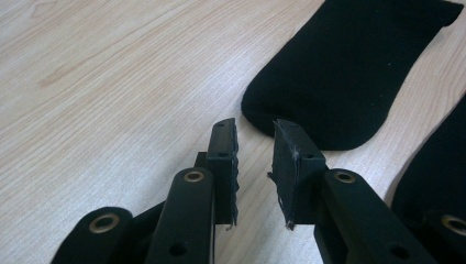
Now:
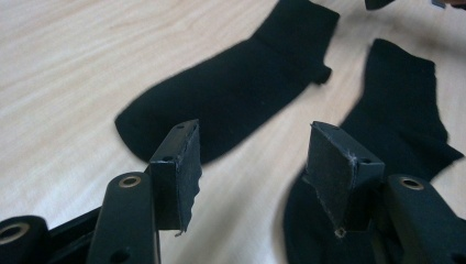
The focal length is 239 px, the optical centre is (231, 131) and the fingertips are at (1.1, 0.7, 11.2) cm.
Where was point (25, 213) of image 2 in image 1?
[115, 204]
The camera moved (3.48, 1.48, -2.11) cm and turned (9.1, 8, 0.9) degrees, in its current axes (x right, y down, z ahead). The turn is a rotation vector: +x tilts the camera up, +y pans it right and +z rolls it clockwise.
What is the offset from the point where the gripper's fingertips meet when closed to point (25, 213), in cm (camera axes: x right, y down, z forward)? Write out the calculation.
Same point in image 1: (115, 204)
Lens distortion: small
Without the rotation = (115, 204) rotated by (-9.1, -8, -0.9) degrees = (62, 259)
Shift in y = 259 - 213 = 46 px
Pixels from centre = 259 - 131 = 128 px
Depth = (focal length × move down - pixels from centre × move ahead) / shift = (239 × 1.48 - 128 × (-2.11)) / 46 = (353.72 - (-270.08)) / 46 = 623.8 / 46 = 13.6 cm
Right of the camera ≈ -11.9 cm
Down from the camera ≈ 4.7 cm
Offset = (right, down, depth) - fingertips = (-11.9, 4.7, 13.6) - (1.1, 0.7, 11.2) = (-13.0, 4.0, 2.4) cm
Is that point where the fingertips would close? no
